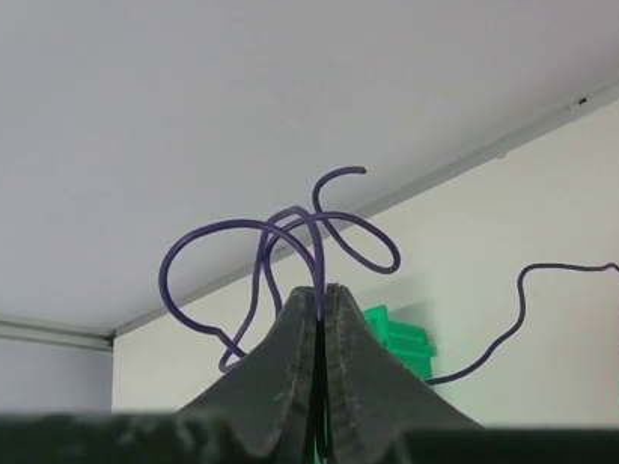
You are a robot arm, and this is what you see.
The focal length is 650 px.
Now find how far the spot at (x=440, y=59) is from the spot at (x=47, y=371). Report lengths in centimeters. The real-world distance between the spot at (x=47, y=371) and the spot at (x=440, y=59) is approximately 77.5 cm.
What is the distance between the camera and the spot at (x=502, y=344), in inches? The distance between the lens and the spot at (x=502, y=344) is 22.6 in.
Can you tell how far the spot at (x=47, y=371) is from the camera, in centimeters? The camera is separated from the spot at (x=47, y=371) by 99.7 cm.
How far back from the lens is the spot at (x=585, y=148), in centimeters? In camera coordinates, the spot at (x=585, y=148) has a depth of 56.3 cm.
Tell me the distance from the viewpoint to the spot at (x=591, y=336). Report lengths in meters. The camera is separated from the spot at (x=591, y=336) by 0.521 m.
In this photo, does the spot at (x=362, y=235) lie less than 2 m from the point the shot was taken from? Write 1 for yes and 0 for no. 1
